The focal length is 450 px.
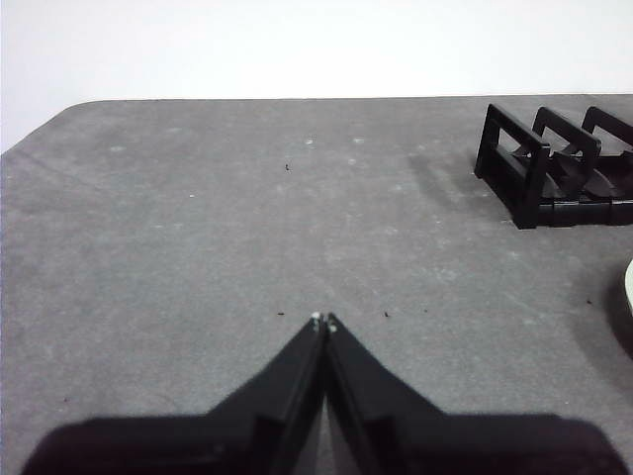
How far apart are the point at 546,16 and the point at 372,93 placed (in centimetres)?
28.7

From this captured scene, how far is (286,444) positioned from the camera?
76 millimetres

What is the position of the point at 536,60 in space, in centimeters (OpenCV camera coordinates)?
(34.4, -28.7, 73.1)

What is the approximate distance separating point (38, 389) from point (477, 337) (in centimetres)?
26.3

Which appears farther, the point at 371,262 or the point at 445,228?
the point at 445,228

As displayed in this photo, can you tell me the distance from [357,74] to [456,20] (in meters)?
0.168

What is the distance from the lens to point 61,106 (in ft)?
2.361

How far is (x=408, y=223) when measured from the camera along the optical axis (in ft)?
1.337

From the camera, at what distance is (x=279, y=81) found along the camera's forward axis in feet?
2.367

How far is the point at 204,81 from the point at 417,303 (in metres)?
0.556

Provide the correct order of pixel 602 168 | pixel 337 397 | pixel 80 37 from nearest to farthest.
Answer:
1. pixel 337 397
2. pixel 602 168
3. pixel 80 37

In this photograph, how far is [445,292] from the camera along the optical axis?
1.068 feet

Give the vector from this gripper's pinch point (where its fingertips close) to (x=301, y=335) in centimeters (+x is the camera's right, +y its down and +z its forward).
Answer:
(-0.6, -0.2, -1.9)

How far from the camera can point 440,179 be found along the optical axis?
480 mm

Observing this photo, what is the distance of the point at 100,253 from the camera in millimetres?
366

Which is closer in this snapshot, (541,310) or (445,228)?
(541,310)

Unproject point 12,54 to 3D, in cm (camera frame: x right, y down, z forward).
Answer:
(-46.8, -27.6, 67.4)

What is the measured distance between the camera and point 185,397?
25.1 centimetres

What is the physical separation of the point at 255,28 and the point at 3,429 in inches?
24.16

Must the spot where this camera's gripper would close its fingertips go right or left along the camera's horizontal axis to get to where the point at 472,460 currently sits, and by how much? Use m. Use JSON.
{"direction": "right", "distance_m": 0.017}

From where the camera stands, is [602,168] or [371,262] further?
[602,168]

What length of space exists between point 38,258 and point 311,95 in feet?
1.629

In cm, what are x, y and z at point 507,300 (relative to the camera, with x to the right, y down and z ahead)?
(13.0, 4.4, 31.9)

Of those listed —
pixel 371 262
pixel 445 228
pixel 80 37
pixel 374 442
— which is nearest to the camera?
pixel 374 442

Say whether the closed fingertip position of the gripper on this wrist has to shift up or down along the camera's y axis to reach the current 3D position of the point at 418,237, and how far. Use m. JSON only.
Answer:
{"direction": "up", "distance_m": 0.028}

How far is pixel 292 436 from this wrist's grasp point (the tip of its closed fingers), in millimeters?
53

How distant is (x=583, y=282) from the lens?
1.098ft
